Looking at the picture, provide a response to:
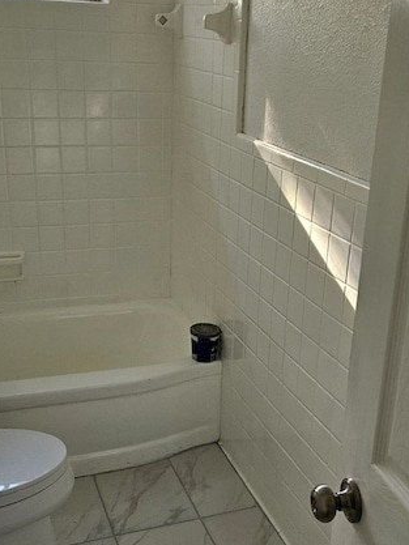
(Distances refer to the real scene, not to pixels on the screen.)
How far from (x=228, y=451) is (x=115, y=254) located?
1096 mm

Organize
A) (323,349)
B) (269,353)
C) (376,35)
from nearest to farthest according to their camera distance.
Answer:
(376,35) → (323,349) → (269,353)

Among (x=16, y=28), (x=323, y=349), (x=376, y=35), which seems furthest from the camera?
(x=16, y=28)

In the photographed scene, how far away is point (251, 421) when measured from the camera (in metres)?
2.58

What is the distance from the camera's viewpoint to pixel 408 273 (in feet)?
2.88

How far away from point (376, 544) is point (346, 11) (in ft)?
4.36

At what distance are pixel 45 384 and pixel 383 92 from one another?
1.95 metres

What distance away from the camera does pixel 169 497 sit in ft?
8.35

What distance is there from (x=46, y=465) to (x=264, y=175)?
114 centimetres

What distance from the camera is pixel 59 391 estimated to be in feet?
8.43

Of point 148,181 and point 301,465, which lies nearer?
point 301,465

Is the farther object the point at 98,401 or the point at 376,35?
the point at 98,401

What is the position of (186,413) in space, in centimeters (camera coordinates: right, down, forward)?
(-7, 56, 281)

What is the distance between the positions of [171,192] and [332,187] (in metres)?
1.53

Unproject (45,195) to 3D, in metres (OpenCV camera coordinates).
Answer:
(-0.69, -0.33, 3.19)

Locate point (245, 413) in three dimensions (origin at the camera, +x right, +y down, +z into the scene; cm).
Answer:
(15, 53, 264)

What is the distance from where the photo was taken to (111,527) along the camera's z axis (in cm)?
238

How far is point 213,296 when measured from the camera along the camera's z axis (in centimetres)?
291

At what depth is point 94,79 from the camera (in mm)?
3126

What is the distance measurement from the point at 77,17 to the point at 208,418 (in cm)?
171

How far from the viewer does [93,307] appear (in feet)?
11.1

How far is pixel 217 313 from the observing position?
113 inches

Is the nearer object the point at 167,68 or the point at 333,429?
the point at 333,429
